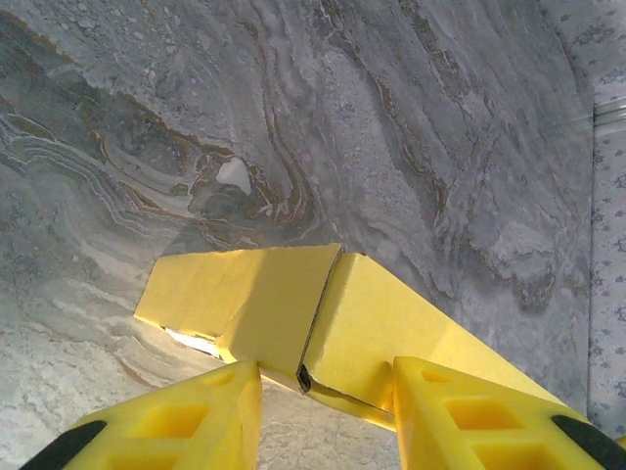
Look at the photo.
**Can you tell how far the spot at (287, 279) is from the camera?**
10.2 cm

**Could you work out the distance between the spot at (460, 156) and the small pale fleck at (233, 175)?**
24.2 cm

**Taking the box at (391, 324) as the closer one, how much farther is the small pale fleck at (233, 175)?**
11.9 cm

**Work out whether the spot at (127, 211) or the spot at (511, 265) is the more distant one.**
The spot at (511, 265)

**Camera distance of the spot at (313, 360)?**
8.3 cm

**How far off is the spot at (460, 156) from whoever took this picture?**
36.7 cm

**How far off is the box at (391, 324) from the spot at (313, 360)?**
2.5 cm

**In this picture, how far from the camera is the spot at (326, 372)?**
8.3 cm

